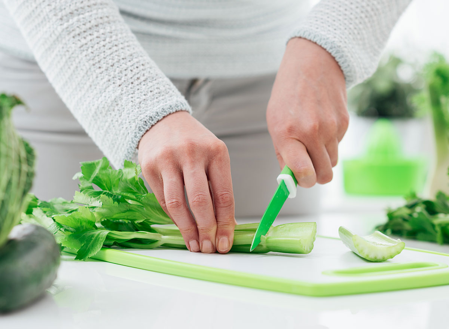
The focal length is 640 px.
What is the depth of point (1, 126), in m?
0.484
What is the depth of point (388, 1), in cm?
90.3
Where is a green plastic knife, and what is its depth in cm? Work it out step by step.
Location: (276, 203)
Endpoints: (251, 250), (292, 172)
Size in the image = √((292 - 251)² + (250 - 172)²) = 88 px
Actual size ≈ 10.3 cm
Distance = focal length × actual size / size in the image = 640 × 10.3 / 88 = 74.9 cm
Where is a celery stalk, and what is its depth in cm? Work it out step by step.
Location: (240, 240)
Endpoints: (107, 237), (314, 238)
Size in the image = √((314 - 107)² + (238 - 237)²) = 207 px
Actual size ≈ 23.4 cm
Distance = focal length × actual size / size in the image = 640 × 23.4 / 207 = 72.3 cm
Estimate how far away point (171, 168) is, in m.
0.701
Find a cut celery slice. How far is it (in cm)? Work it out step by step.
Location: (371, 245)
Endpoints: (339, 237), (402, 250)
Size in the image = √((402 - 339)² + (250 - 237)²) = 64 px
Actual size ≈ 6.7 cm
Distance = focal length × actual size / size in the image = 640 × 6.7 / 64 = 67.0 cm
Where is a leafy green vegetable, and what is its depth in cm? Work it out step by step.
Location: (136, 218)
Endpoints: (31, 203), (314, 241)
Size in the image = √((314 - 31)² + (241 - 203)²) = 286 px
Actual size ≈ 32.2 cm
Distance = focal length × actual size / size in the image = 640 × 32.2 / 286 = 72.1 cm
